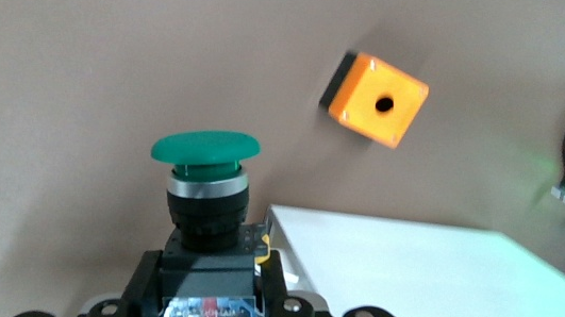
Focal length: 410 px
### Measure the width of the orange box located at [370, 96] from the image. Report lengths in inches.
Approximately 3.8 inches

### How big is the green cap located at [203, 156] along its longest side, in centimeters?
Approximately 3.5 centimeters

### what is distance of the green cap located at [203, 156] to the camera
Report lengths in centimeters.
Approximately 13.9 centimeters

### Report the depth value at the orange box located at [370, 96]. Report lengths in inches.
Approximately 16.8 inches

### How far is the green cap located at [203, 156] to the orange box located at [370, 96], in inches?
Approximately 12.8 inches

